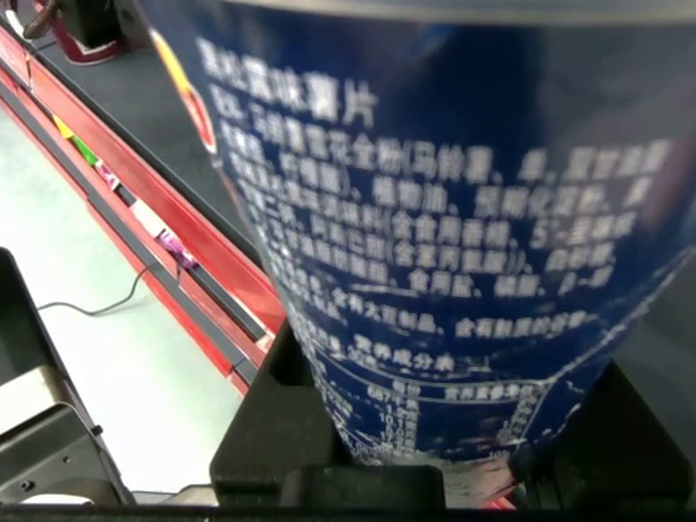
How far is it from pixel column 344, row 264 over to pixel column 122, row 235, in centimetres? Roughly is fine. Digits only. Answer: 160
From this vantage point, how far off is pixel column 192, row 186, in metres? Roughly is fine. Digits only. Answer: 0.39
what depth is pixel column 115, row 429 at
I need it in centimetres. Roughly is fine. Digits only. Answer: 127
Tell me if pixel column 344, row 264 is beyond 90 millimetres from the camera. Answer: no
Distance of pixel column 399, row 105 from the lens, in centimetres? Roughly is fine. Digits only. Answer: 4
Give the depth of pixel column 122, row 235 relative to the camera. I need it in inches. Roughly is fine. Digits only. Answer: 59
